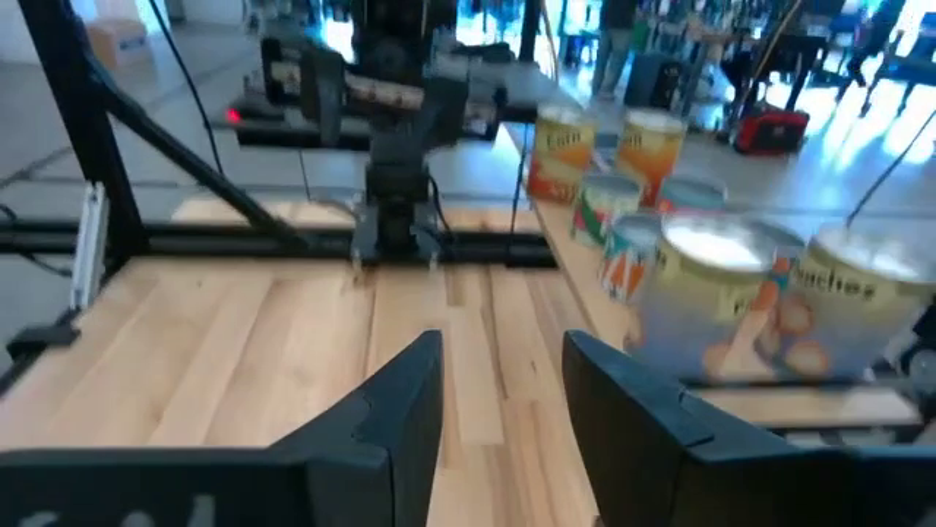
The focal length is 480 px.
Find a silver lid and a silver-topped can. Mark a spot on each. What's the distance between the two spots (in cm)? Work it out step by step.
Silver lid: pixel (717, 240), depth ≈ 30.8 cm
Silver-topped can: pixel (699, 290), depth ≈ 28.3 cm
Difference across the image ≈ 3.9 cm
Depth difference = 30.8 - 28.3 = 2.5 cm
Distance = √(difference across the image² + depth difference²) = √(3.9² + 2.5²) = 4.6 cm
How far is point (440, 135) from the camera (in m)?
0.359
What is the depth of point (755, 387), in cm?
32.5
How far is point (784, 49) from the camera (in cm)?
372.7
